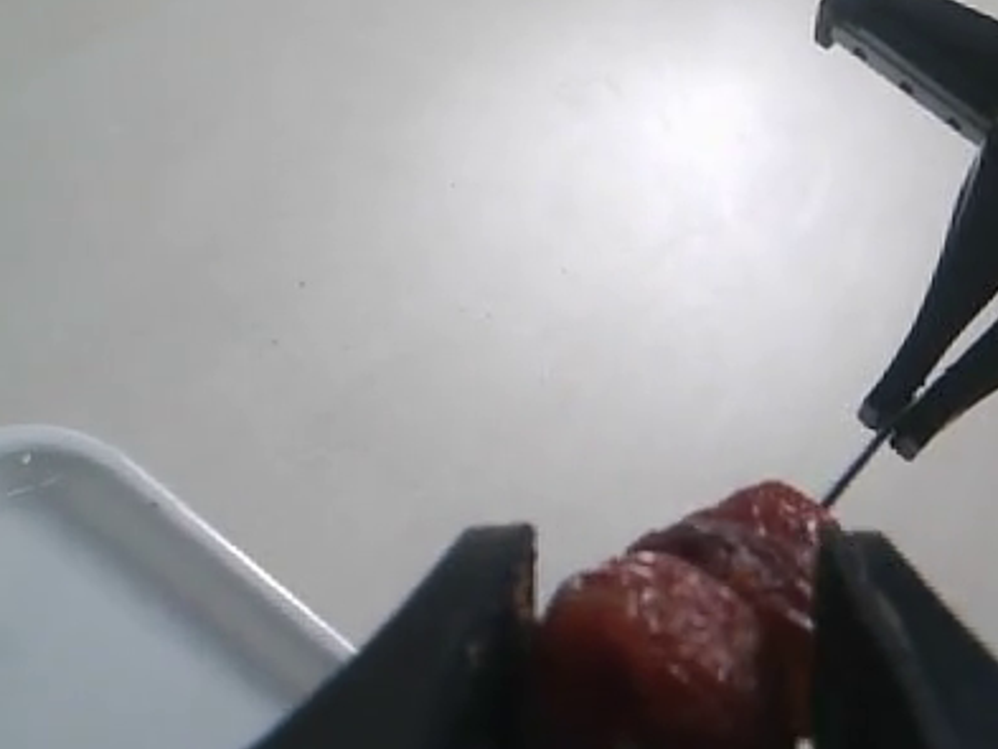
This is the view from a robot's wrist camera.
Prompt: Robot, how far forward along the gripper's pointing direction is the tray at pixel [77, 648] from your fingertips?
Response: Something like 14.2 centimetres.

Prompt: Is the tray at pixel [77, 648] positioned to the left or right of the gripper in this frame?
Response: Pretty sure it's left.

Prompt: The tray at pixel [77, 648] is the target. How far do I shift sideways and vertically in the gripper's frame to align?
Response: Shift 13.9 centimetres to the left and 10.8 centimetres down.

